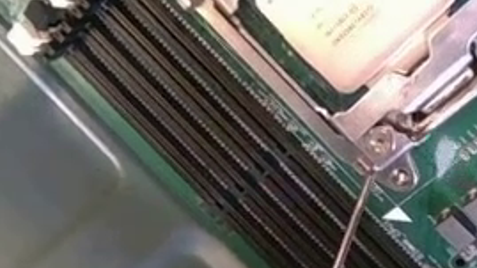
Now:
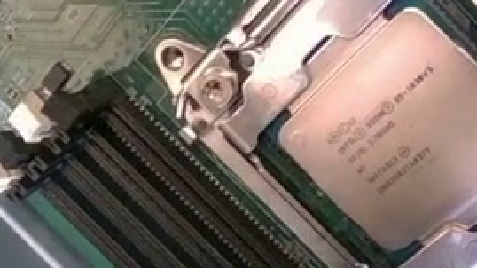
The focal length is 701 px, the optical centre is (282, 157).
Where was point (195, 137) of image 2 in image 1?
[190, 5]
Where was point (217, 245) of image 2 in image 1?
[208, 99]
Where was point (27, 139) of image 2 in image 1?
[55, 4]
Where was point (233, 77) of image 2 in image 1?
out of view
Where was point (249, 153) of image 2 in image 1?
[231, 15]
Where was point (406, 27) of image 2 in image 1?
out of view
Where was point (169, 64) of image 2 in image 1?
out of view
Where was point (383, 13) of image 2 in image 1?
out of view
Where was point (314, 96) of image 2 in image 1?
out of view
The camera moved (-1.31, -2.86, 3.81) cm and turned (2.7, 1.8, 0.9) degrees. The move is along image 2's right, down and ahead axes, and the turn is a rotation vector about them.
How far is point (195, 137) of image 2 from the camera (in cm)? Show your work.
Match in image 1: (190, 5)
Lens distortion: small
With the camera's turn undone = (190, 5) rotated by (-2.7, -1.8, -0.9) degrees = (166, 40)
Parallax in y = 40 − 137 = -97 px
Pixels from centre = 40 − 157 = -117 px
Depth = (focal length × move down − pixels from centre × move ahead) ÷ parallax = (701 × (-2.86) − (-117) × 3.81) ÷ (-97) = (-2004.86 − (-445.77)) ÷ (-97) = -1559.09 ÷ (-97) = 16.1 cm
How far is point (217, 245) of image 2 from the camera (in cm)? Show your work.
Match in image 1: (208, 99)
Lens distortion: small
With the camera's turn undone = (208, 99) rotated by (-2.7, -1.8, -0.9) degrees = (185, 133)
Parallax in y = 133 − 245 = -112 px
Pixels from centre = 133 − 157 = -24 px
Depth = (focal length × move down − pixels from centre × move ahead) ÷ parallax = (701 × (-2.86) − (-24) × 3.81) ÷ (-112) = (-2004.86 − (-91.44)) ÷ (-112) = -1913.42 ÷ (-112) = 17.1 cm
